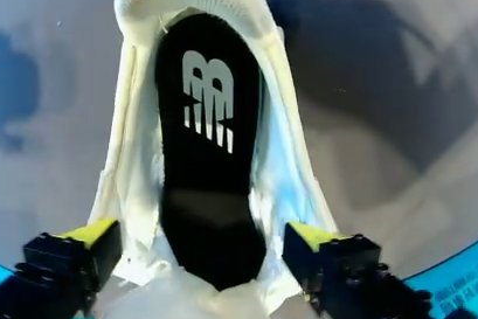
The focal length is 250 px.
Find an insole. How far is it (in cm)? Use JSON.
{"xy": [209, 82], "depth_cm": 13.4}
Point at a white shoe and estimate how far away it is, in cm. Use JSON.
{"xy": [207, 175], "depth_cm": 15.3}
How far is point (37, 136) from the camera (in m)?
0.21
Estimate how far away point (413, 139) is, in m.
0.16
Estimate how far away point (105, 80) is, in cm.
18.6
